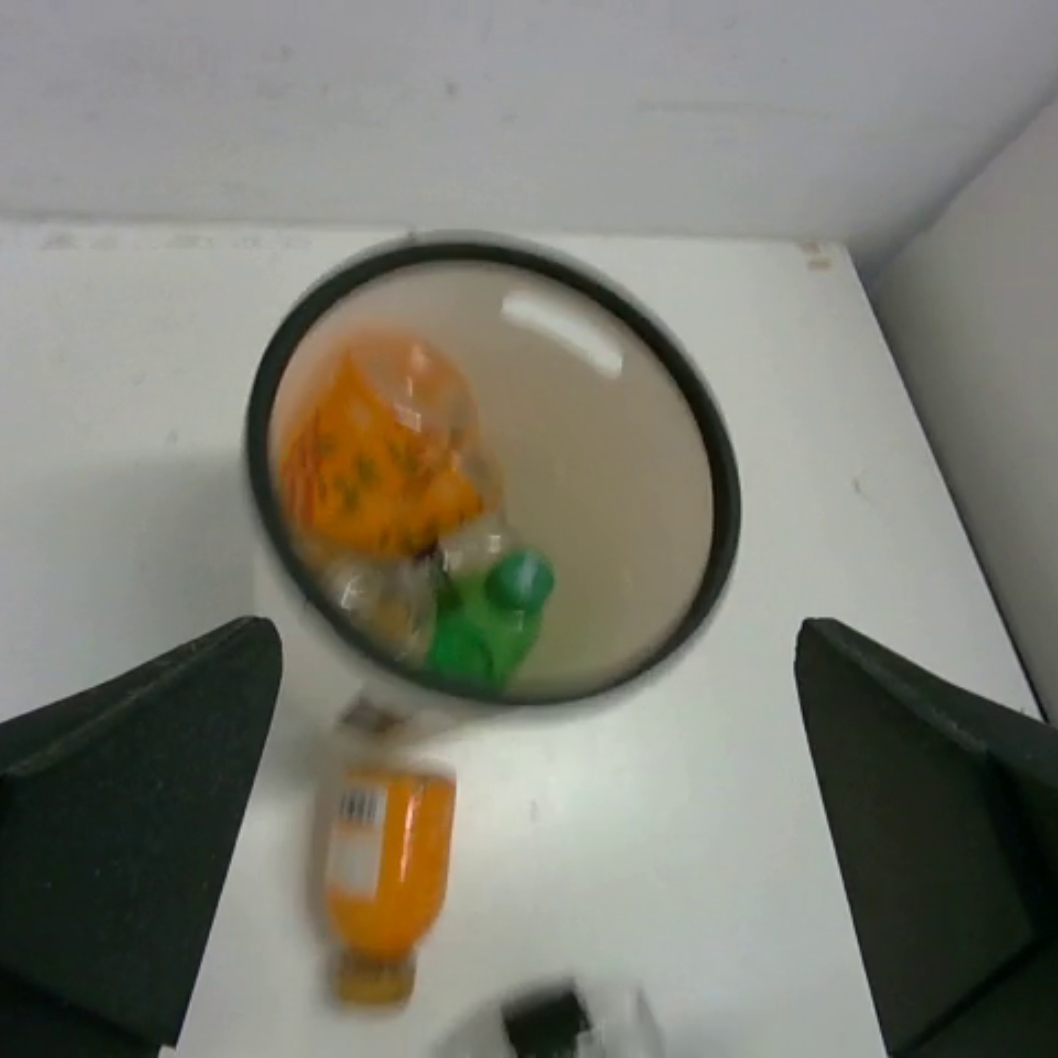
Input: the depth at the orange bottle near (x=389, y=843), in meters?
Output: ~0.426 m
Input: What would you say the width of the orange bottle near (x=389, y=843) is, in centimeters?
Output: ~6.1 cm
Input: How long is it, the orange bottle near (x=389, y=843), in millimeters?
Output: ~117 mm
